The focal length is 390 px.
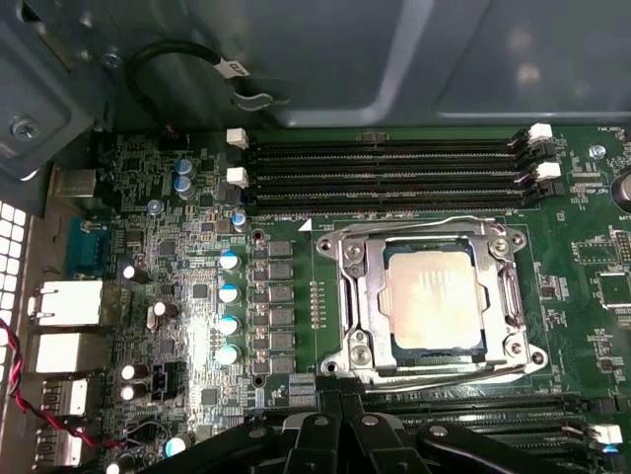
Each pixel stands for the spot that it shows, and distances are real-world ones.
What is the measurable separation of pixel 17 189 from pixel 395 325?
0.159 m

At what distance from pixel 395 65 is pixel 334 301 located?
0.106m

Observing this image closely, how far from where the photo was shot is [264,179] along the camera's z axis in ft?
0.625

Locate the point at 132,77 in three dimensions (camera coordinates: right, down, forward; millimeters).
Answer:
(-71, -64, 150)

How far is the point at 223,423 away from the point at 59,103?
13.7cm

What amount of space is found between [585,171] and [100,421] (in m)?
0.260

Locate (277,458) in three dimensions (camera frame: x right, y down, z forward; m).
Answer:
(-0.010, 0.058, 0.103)

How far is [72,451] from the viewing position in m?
0.147

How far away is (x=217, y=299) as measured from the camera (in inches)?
7.03

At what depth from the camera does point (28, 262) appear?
0.145 metres

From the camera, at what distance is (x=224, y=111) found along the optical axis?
0.615 feet

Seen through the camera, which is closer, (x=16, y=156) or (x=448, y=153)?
(x=16, y=156)

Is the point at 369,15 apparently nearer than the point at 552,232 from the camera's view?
Yes

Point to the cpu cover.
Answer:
[514,297]

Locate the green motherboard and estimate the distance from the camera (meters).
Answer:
(203, 297), 0.178 meters

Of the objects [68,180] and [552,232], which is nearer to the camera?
[68,180]

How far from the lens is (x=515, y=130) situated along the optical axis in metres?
0.204

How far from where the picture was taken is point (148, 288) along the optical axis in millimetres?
179

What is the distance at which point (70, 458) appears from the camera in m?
0.147
